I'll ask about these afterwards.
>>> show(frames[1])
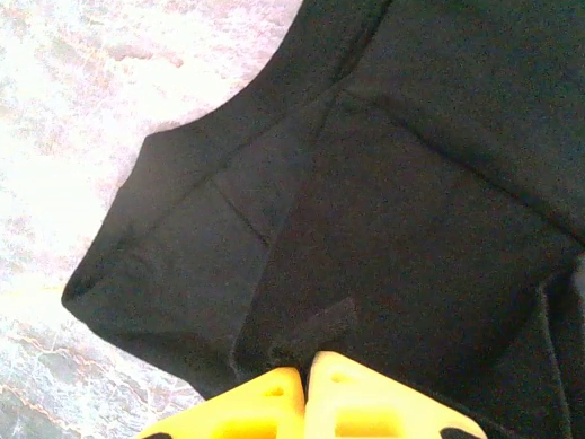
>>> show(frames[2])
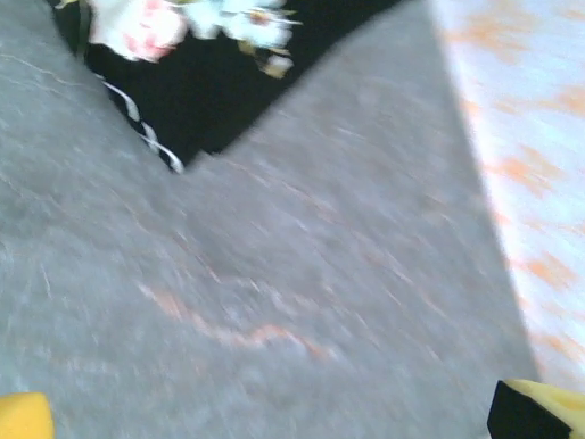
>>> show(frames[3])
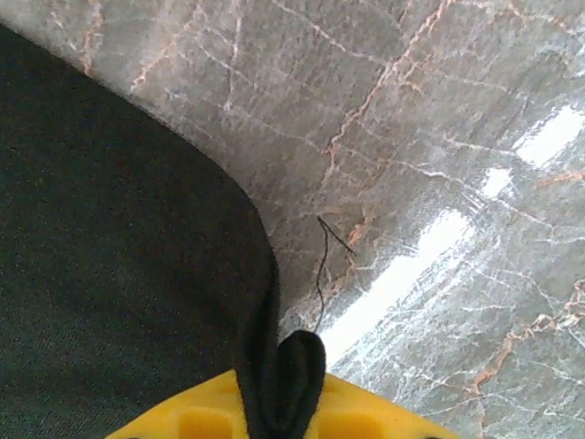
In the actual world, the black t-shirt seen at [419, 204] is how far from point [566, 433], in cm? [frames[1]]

9.8 centimeters

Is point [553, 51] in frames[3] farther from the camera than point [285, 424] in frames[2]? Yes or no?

no

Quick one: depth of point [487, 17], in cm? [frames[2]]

37.0 centimeters

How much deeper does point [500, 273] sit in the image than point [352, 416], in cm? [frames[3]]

3.2 centimeters

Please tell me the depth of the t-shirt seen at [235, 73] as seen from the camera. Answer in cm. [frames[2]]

24.2 centimeters

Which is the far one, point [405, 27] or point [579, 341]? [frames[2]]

point [579, 341]

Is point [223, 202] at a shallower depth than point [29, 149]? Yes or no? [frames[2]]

no

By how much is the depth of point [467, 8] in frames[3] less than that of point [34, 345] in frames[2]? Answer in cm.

13.6 centimeters

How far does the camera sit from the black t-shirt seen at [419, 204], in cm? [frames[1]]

19.1 centimeters

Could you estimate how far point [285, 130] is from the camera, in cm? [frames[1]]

20.4 centimeters

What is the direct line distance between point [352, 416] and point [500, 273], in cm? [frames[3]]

5.3 centimeters

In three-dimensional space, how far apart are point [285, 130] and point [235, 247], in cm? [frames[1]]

6.0 centimeters

